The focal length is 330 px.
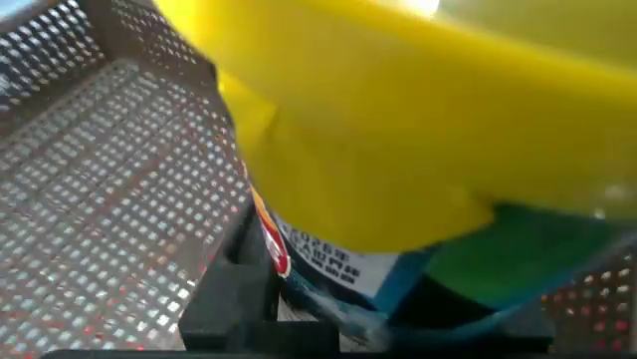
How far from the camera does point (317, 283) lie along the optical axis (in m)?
0.07

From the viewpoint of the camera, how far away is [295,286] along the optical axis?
7.2cm

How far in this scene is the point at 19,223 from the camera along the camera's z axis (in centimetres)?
27.6

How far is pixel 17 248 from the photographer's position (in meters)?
0.27

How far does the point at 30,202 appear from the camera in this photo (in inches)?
11.15

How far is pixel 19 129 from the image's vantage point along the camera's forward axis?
0.32 metres

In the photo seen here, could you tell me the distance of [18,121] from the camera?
0.32 m
